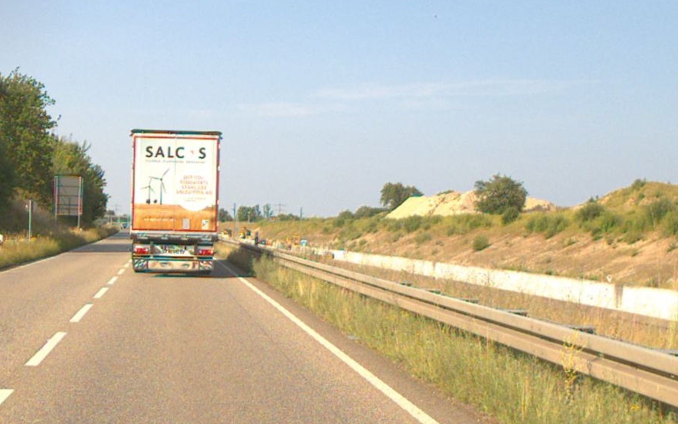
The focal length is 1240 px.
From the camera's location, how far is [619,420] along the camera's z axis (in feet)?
28.1

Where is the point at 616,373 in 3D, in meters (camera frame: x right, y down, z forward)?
(1.92, 1.08, 8.92)

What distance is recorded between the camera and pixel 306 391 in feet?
39.1

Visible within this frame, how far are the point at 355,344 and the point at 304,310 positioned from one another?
6722 mm

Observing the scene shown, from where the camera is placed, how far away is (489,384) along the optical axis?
422 inches

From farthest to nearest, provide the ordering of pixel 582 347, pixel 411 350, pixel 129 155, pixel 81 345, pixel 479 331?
pixel 129 155
pixel 81 345
pixel 411 350
pixel 479 331
pixel 582 347

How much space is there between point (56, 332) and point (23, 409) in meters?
7.42

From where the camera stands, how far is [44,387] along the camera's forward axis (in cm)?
1156

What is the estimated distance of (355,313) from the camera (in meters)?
19.3

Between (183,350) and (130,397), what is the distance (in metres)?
4.23

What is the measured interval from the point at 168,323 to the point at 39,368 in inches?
252

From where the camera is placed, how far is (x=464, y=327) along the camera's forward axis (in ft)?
44.0

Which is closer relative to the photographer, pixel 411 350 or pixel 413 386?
pixel 413 386

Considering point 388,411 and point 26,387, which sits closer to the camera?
point 388,411

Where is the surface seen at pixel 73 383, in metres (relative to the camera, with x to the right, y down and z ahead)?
(-2.59, 1.60, 11.89)

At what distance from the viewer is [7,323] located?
18839 millimetres

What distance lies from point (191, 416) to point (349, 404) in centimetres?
161

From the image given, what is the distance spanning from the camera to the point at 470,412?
10854 millimetres

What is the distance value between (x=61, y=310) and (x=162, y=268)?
1267cm

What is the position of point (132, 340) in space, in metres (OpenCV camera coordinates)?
(-2.78, 1.66, 16.47)

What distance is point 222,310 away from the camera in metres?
23.0

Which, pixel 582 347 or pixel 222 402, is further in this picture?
pixel 222 402

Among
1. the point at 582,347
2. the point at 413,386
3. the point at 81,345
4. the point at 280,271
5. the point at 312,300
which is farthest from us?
the point at 280,271
